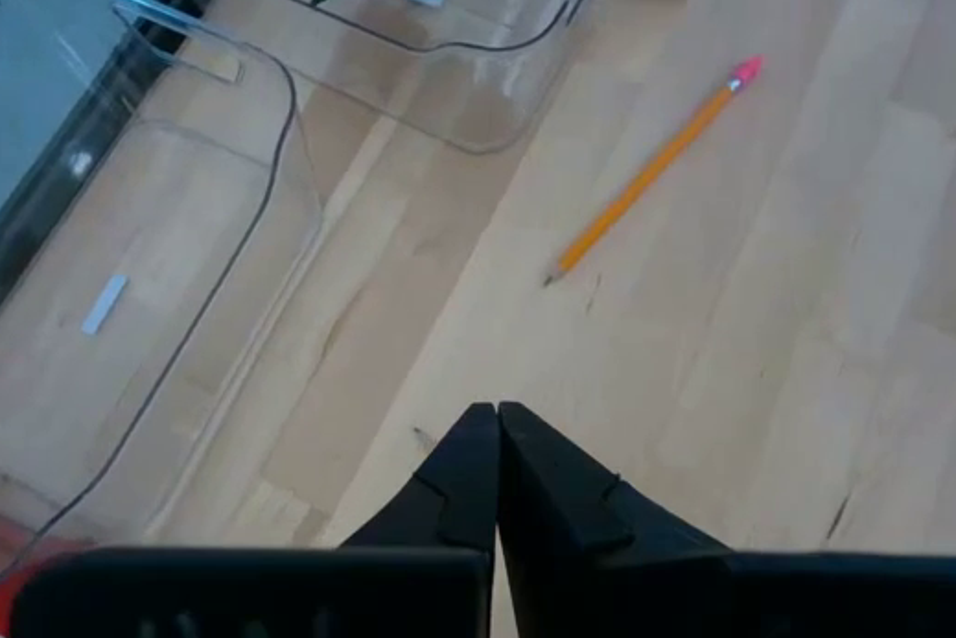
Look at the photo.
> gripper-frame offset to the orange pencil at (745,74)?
right 18.1 centimetres, then up 8.1 centimetres, then forward 31.2 centimetres
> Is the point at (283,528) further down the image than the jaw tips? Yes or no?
yes
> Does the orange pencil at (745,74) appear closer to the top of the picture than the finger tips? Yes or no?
yes
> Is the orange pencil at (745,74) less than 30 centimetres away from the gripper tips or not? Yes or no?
no
